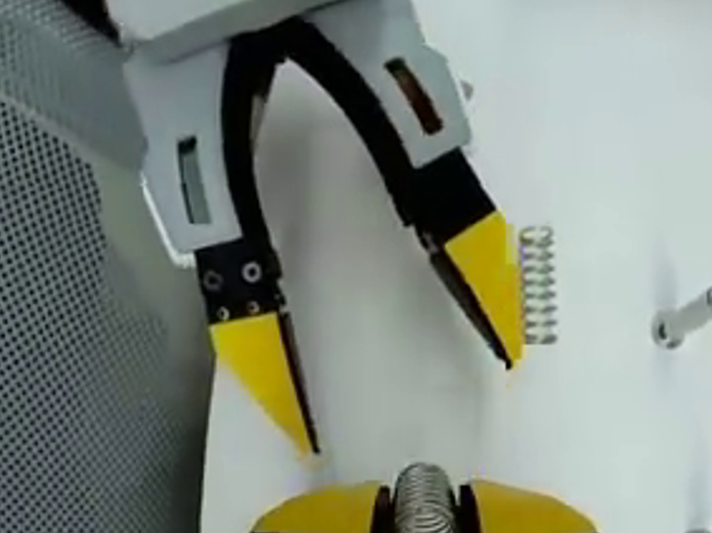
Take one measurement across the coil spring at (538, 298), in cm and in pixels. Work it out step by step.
Physical span ≈ 5.4 cm
Edge pixels: (534, 226), (541, 342)
Apparent span = √((541 - 534)² + (342 - 226)²) = 116 px
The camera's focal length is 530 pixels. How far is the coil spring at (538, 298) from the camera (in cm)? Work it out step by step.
Distance from the camera = focal length · physical span / apparent span = 530 · 5.4 / 116 = 24.7 cm
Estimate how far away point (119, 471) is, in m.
0.21
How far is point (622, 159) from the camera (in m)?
0.26
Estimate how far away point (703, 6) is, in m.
0.30
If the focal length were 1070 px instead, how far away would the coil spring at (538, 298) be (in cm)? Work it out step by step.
Distance from the camera = focal length · physical span / apparent span = 1070 · 5.4 / 116 = 49.8 cm
